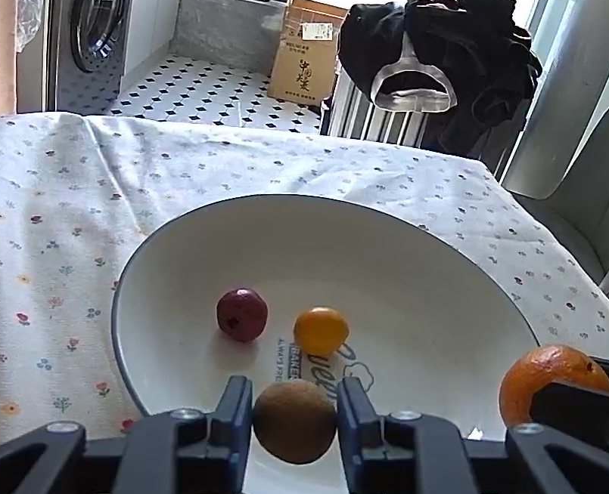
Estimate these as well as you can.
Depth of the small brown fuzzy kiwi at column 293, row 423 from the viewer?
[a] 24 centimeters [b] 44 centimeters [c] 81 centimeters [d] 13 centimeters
[d] 13 centimeters
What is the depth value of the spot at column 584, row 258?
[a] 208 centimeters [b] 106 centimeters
[b] 106 centimeters
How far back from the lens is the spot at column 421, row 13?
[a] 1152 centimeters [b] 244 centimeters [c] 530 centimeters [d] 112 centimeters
[d] 112 centimeters
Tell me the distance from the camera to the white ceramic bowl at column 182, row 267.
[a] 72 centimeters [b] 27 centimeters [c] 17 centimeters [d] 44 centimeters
[b] 27 centimeters
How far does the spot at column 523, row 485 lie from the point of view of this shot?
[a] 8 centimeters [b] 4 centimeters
[a] 8 centimeters
